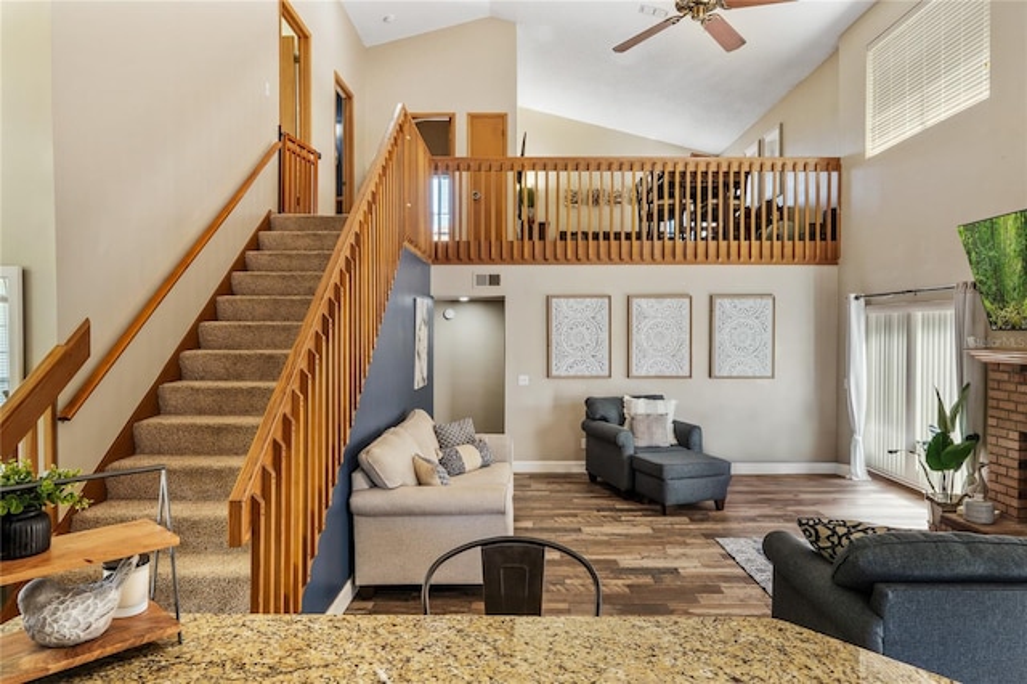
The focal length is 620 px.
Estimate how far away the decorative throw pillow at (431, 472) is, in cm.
400.4
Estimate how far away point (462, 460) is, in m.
4.830
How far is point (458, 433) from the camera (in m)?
5.211
